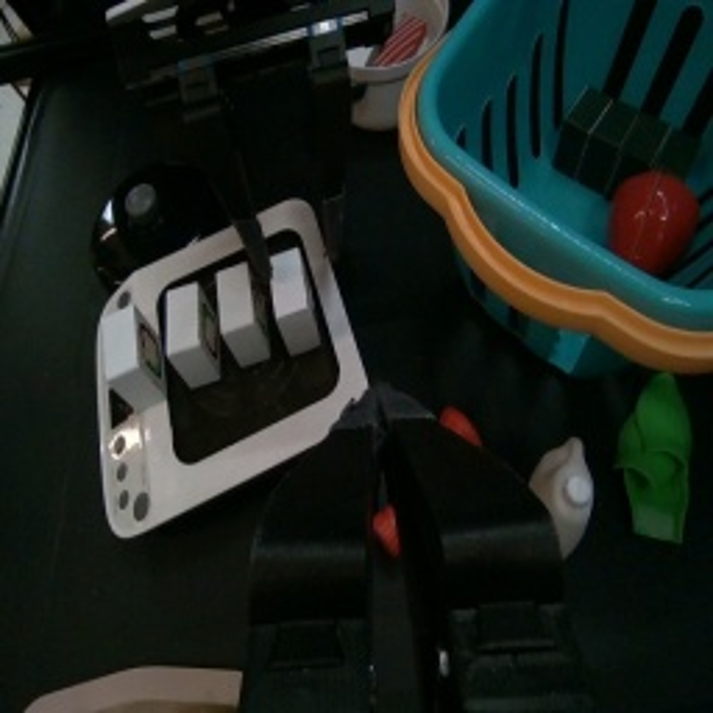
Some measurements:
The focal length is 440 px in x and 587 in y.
Looking at this photo, is the spot at (x=193, y=51) or the spot at (x=93, y=661) farther from where the picture was taken?
spot at (x=93, y=661)
What's the distance between the spot at (x=93, y=661) and the tray at (x=135, y=421)? (in centimeters) Leave out the unit.
10.5
How far is the red ball at (x=647, y=210) from me, looking through this camera? (in centimeters) Leave out the unit.
27.3
Which has the larger distance to the camera, the tray at (x=135, y=421) or the spot at (x=569, y=260)?
tray at (x=135, y=421)
Please tell me the depth of the spot at (x=18, y=363) as seen from the camera. (in centimeters) Leave out the unit.
33.8
How far does the camera sit from the spot at (x=591, y=160)? (in centimeters) Leave out the unit.
32.1
Who's farther from the camera here, the spot at (x=302, y=182) or the spot at (x=480, y=332)?
spot at (x=302, y=182)
